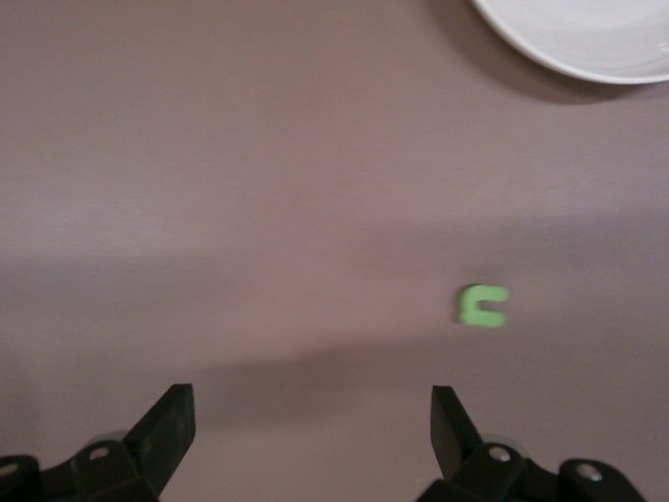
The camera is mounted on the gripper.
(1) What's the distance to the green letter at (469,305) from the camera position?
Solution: 9 in
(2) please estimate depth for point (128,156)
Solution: 9 in
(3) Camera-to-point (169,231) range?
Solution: 9 in
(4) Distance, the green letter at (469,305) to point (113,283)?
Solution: 8 in
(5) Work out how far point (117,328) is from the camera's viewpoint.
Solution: 9 in
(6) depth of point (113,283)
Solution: 9 in
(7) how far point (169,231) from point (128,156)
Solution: 2 in
